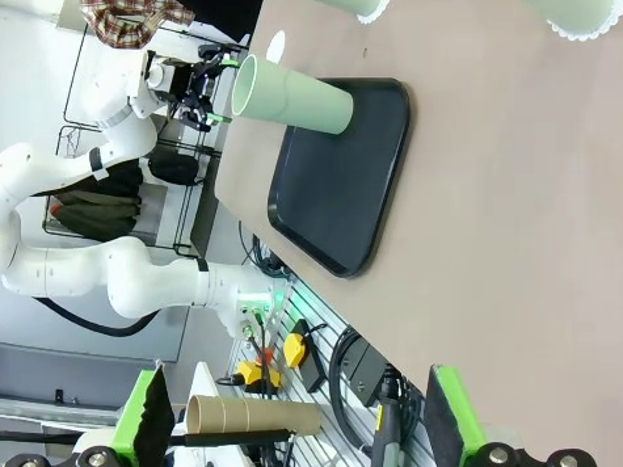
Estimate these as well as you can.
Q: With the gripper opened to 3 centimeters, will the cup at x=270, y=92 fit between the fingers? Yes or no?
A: no
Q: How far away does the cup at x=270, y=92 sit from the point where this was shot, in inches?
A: Approximately 23.2 inches.
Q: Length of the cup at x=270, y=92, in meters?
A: Looks like 0.171 meters.
